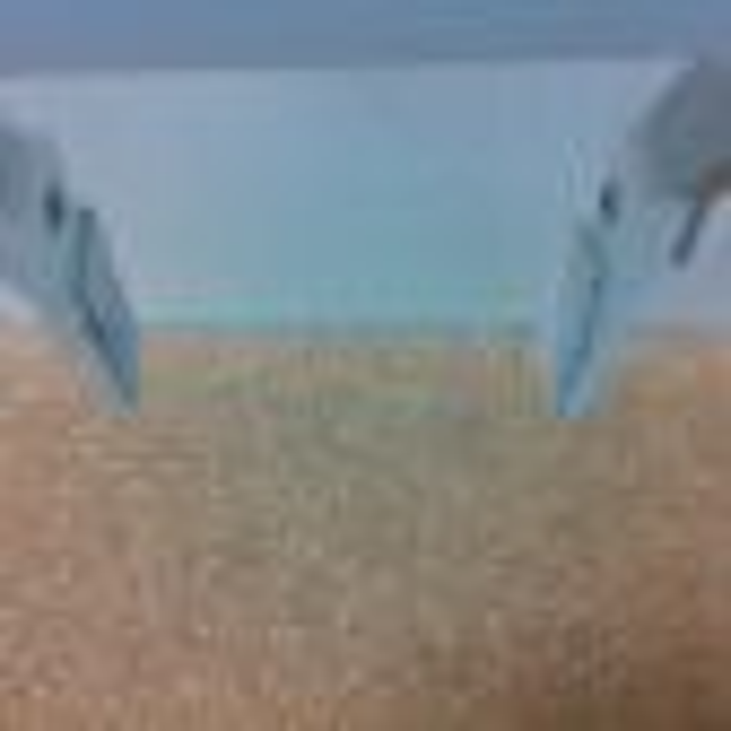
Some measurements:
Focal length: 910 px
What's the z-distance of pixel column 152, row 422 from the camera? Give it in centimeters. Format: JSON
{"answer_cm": 36.0}
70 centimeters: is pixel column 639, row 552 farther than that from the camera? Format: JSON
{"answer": false}
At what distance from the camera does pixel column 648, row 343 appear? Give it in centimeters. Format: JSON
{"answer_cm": 37.2}
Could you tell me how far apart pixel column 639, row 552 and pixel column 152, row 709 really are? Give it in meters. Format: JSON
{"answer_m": 0.165}
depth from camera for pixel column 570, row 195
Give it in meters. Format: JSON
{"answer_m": 0.336}
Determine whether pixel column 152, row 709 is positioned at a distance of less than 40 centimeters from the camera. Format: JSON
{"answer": true}
